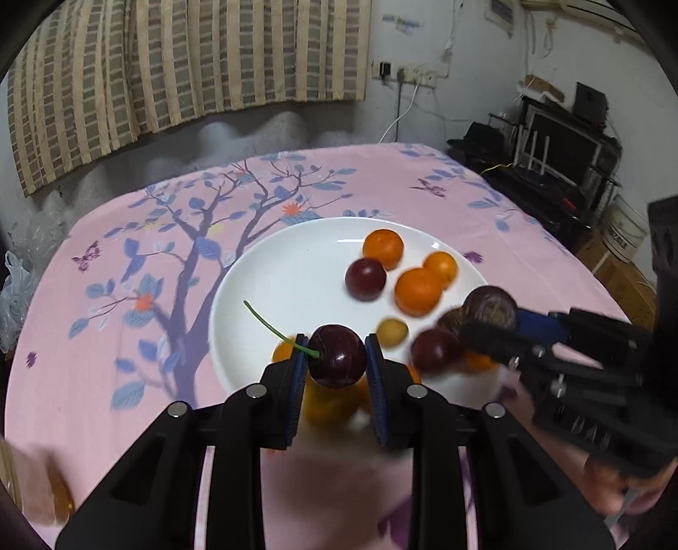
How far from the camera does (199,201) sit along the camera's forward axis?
37.6 centimetres

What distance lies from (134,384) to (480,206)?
53.6 centimetres

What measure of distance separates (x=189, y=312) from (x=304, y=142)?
896 mm

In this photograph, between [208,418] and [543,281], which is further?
[543,281]

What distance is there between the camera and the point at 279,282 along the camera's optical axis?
0.253 metres

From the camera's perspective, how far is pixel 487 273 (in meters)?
0.281

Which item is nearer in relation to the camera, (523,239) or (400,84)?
(523,239)

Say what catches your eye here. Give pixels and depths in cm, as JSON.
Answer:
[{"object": "white plate", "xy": [271, 296], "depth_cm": 24.1}, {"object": "dark cherry", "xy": [338, 356], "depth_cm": 10.4}, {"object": "dark plum", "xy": [365, 279], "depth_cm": 23.0}]

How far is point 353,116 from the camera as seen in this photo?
35.72 inches

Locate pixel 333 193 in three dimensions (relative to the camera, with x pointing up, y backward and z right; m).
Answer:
(0.137, -0.402, -0.003)

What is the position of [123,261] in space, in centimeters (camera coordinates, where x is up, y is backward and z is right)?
(2.4, -27.2, -29.4)

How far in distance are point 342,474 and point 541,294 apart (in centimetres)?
30.2

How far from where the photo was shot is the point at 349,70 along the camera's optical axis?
674mm

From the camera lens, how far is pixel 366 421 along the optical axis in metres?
0.156

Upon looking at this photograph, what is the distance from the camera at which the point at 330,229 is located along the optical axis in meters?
0.294

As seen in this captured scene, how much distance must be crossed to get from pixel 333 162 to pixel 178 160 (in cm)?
65.8

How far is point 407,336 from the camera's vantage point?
0.199 m

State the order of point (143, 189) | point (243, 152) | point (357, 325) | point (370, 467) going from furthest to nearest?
point (243, 152)
point (143, 189)
point (357, 325)
point (370, 467)
